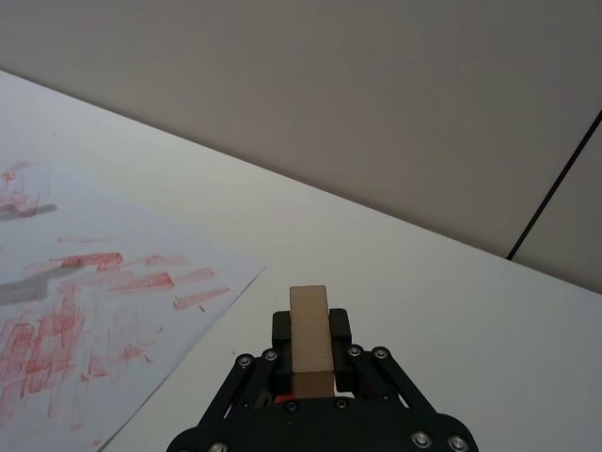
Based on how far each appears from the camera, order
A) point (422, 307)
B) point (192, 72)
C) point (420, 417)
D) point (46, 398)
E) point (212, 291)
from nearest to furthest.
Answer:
point (420, 417)
point (46, 398)
point (212, 291)
point (422, 307)
point (192, 72)

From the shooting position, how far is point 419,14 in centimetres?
33.0

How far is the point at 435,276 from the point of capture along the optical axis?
33.6 cm

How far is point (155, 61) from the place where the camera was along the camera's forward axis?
17.86 inches

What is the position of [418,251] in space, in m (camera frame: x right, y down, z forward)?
(0.112, 0.025, 0.360)

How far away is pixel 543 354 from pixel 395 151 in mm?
228

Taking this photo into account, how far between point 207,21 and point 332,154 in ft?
0.66

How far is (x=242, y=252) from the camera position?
12.58 inches

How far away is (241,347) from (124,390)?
0.07m

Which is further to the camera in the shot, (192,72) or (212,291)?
(192,72)

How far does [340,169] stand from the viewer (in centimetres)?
42.6

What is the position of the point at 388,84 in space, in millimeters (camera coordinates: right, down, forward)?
(85, -141, 366)

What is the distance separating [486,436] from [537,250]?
230 mm

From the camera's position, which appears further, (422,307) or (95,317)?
(422,307)

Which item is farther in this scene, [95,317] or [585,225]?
[585,225]

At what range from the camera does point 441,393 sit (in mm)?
246

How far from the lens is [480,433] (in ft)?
0.74

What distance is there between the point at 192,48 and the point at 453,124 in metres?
0.30

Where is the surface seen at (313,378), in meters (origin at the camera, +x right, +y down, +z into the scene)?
(0.004, 0.059, 0.144)

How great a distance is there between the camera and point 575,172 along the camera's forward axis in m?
0.34

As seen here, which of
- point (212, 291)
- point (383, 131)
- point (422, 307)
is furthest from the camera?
point (383, 131)

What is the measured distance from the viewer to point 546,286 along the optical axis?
0.35 metres

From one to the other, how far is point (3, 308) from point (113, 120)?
0.31 m
